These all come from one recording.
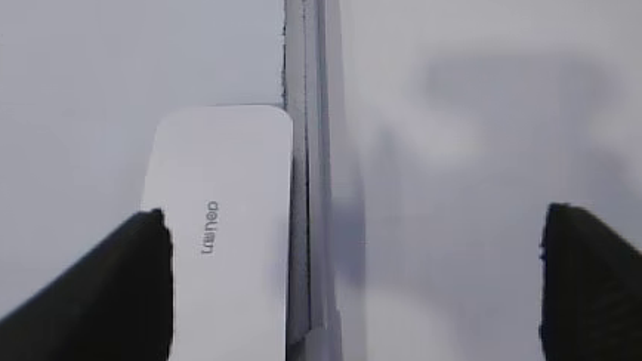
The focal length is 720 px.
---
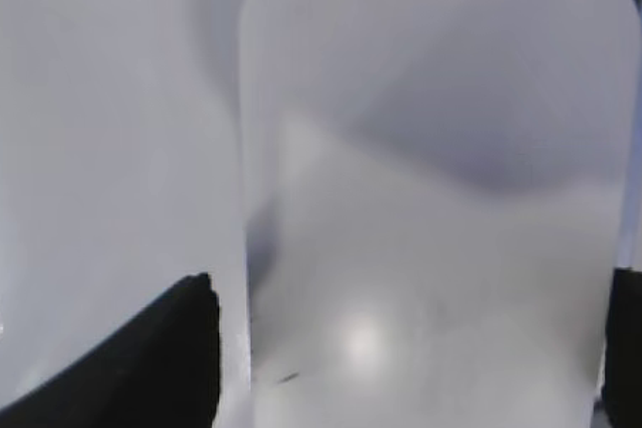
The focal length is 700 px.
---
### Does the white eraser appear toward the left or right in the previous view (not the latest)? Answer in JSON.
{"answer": "left"}

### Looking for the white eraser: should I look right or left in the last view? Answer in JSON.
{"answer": "right"}

